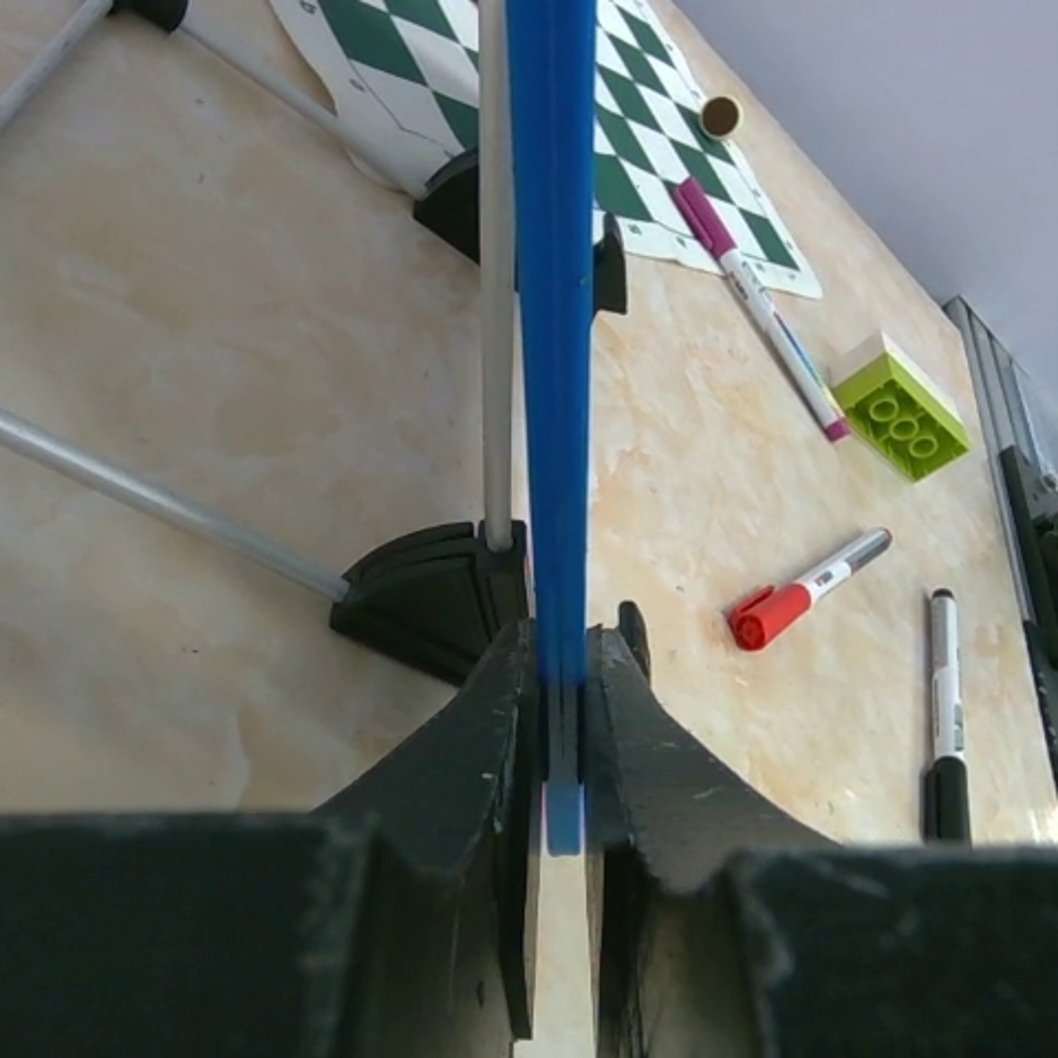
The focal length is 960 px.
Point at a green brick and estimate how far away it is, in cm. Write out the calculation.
Position in the image: (895, 406)
Edge pixels: (869, 441), (931, 382)
Apparent size = sqrt((931 - 869)^2 + (441 - 382)^2) = 86 px
Physical size ≈ 4.0 cm
Depth = focal length * physical size / apparent size = 960 * 4.0 / 86 = 44.7 cm
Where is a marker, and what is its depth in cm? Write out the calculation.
Position in the image: (688, 197)
Edge pixels: (681, 185), (842, 438)
Apparent size = sqrt((842 - 681)^2 + (438 - 185)^2) = 300 px
Physical size ≈ 14.2 cm
Depth = focal length * physical size / apparent size = 960 * 14.2 / 300 = 45.4 cm
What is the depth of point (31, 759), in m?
0.142
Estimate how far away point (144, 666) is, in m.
0.160
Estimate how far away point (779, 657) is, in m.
0.306
